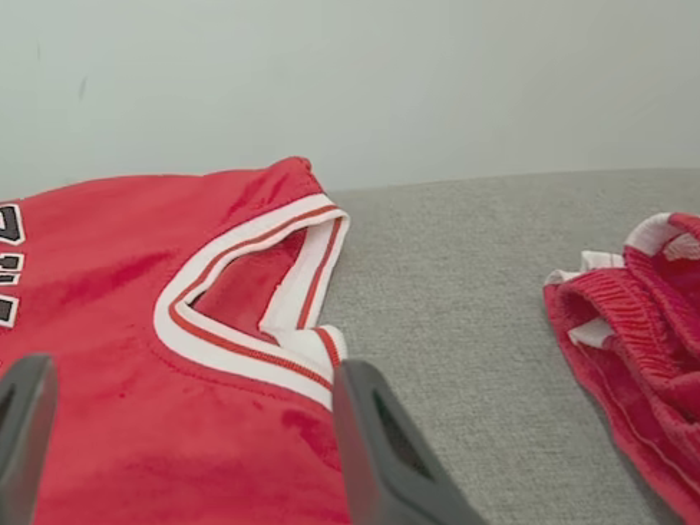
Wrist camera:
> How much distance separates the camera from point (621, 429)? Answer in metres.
~0.246 m.
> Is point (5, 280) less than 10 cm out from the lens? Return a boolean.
False
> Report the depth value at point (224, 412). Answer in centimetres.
~21.1 cm.
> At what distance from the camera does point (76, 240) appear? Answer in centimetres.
~30.4 cm.
